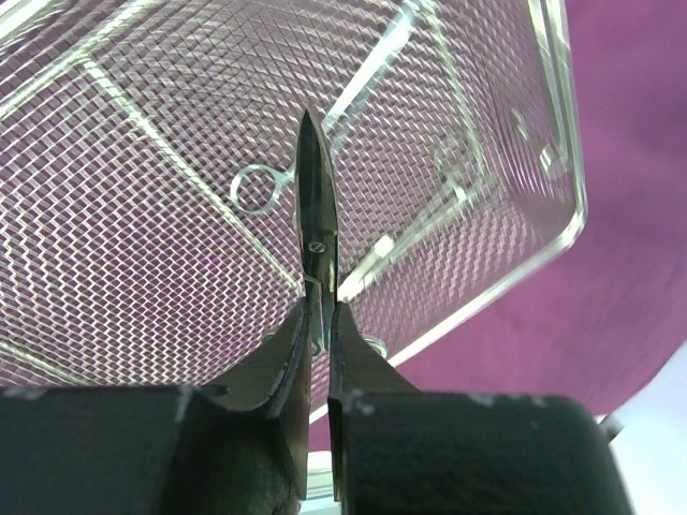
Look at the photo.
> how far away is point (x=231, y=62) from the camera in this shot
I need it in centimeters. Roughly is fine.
20 cm.
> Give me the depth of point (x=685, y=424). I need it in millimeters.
669 mm.
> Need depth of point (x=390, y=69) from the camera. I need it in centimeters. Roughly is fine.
23 cm.
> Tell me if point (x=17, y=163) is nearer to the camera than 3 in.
No.
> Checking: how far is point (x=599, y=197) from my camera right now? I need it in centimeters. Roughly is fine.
36 cm.
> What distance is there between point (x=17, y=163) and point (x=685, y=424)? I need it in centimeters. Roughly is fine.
90 cm.
